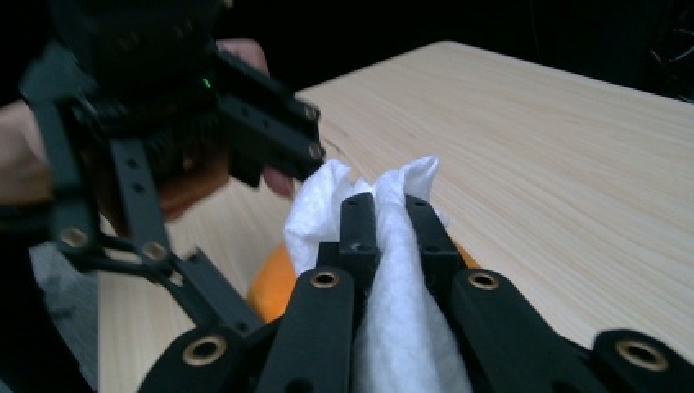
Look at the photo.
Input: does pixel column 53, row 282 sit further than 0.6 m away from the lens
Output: Yes
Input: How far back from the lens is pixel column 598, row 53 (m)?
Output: 1.32 m
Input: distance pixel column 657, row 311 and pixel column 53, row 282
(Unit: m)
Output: 1.69 m
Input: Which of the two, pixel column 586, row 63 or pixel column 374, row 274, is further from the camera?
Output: Pixel column 586, row 63
